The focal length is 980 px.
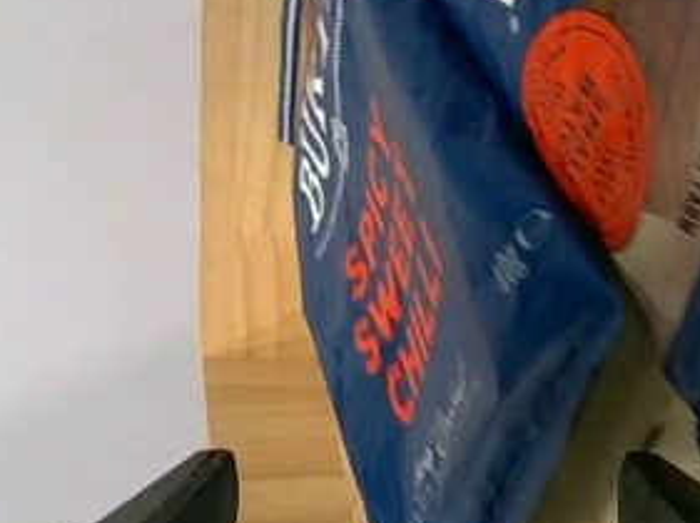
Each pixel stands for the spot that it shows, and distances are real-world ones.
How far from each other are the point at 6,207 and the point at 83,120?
0.236 feet

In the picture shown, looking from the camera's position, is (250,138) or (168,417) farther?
(168,417)

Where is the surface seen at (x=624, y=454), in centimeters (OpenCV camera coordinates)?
(4.2, 2.9, 14.3)

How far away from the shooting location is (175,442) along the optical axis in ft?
2.335

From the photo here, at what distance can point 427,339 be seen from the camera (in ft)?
0.561

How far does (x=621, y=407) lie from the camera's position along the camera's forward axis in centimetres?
14.1

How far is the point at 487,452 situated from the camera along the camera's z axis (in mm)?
149

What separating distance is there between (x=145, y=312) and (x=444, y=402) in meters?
0.464

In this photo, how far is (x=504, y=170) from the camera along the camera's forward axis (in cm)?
13.3

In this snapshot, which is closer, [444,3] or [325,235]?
[444,3]

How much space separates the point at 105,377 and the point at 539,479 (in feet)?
1.763

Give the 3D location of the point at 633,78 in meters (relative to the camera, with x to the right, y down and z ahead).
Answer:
(0.032, -0.020, 0.108)

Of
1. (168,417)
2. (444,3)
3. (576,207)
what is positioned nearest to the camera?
(576,207)

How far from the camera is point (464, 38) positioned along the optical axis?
0.150 m

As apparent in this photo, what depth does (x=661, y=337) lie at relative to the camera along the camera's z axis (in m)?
0.118

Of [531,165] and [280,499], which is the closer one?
[531,165]

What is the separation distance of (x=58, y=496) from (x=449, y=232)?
0.664 meters

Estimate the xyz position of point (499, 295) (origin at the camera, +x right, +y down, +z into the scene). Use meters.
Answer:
(0.021, 0.005, 0.136)

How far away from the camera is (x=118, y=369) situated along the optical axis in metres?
0.644

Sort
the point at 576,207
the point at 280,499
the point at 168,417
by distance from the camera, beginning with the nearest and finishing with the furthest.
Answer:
the point at 576,207 → the point at 280,499 → the point at 168,417

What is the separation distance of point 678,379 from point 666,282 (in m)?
0.014

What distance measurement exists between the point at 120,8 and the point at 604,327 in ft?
1.267

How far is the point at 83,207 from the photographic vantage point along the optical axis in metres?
0.542
